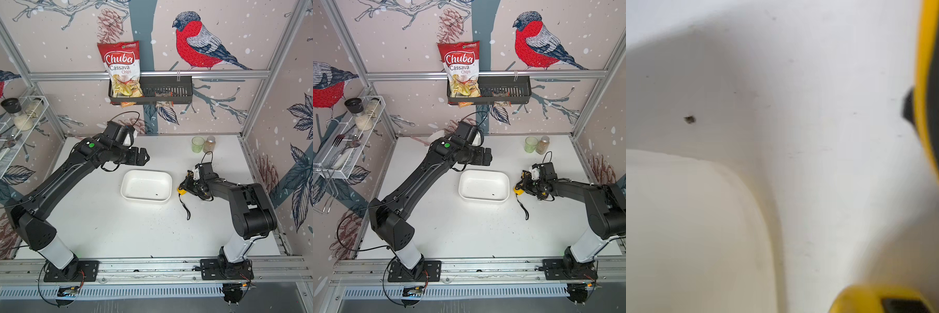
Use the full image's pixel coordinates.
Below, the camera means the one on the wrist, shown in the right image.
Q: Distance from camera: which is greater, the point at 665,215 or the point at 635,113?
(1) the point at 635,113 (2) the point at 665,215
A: 1
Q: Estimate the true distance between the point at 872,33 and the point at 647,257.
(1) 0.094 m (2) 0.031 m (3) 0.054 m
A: 1
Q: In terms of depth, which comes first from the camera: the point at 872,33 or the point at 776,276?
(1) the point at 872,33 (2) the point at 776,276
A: 1
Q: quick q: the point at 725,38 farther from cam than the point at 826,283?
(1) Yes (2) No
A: 1
